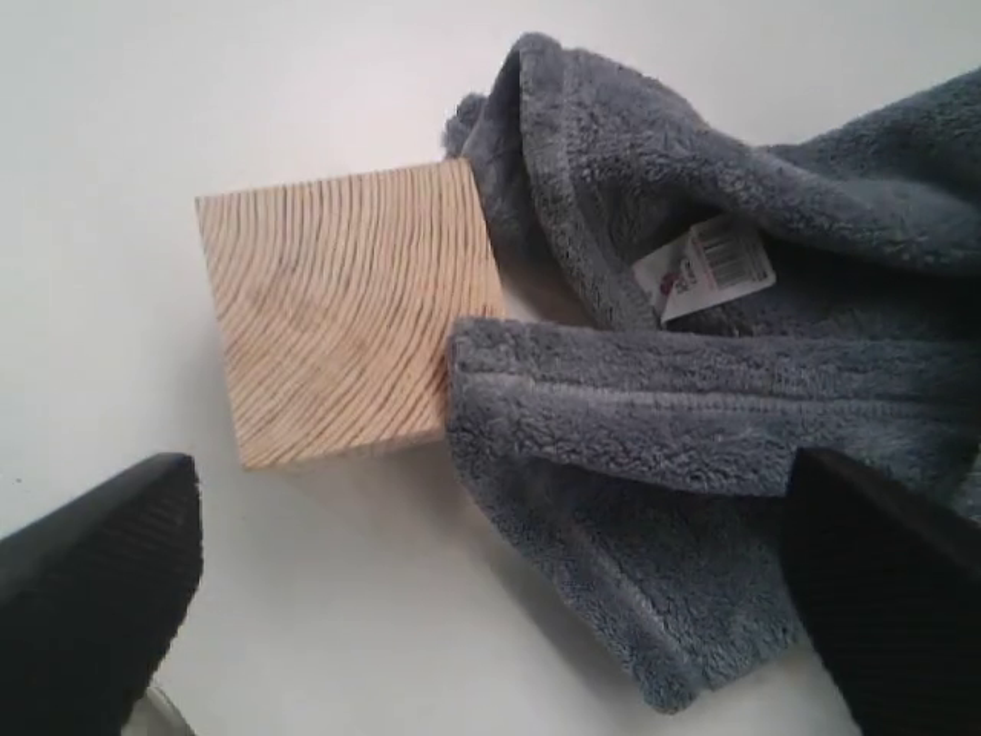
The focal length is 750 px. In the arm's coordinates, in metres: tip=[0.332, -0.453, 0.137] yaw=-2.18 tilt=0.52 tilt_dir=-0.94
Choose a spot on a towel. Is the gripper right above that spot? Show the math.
Towel: pixel (721, 414)
Spot straight below the gripper: (412, 475)
Offset right in the image ~ 0.086 m
Offset up in the image ~ 0.021 m
Image right, in the arm's axes = (cos(yaw), sin(yaw)) = (cos(-2.18), sin(-2.18)) = (-0.572, -0.820)
Image up, in the arm's axes = (-sin(yaw), cos(yaw)) = (0.820, -0.572)
Move = offset right * image right + offset up * image up = 0.086 * (-0.572, -0.820) + 0.021 * (0.820, -0.572) = (-0.032, -0.083) m
Target = tip + move = (0.332, -0.453) + (-0.032, -0.083) = (0.300, -0.536) m
Length of the move = sqrt((-0.032)**2 + (-0.083)**2) = 0.089 m
Lined up (within 0.02 m)? 0.089 >= 0.02, so no
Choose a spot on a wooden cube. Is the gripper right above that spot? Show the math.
Wooden cube: pixel (345, 307)
Spot straight below the gripper: (412, 475)
Offset right in the image ~ -0.025 m
Offset up in the image ~ 0.051 m
Image right, in the arm's axes = (cos(yaw), sin(yaw)) = (cos(-2.18), sin(-2.18)) = (-0.572, -0.820)
Image up, in the arm's axes = (-sin(yaw), cos(yaw)) = (0.820, -0.572)
Move = offset right * image right + offset up * image up = -0.025 * (-0.572, -0.820) + 0.051 * (0.820, -0.572) = (0.056, -0.009) m
Target = tip + move = (0.332, -0.453) + (0.056, -0.009) = (0.388, -0.462) m
Length of the move = sqrt(0.056**2 + (-0.009)**2) = 0.057 m
Lined up (within 0.02 m)? 0.057 >= 0.02, so no
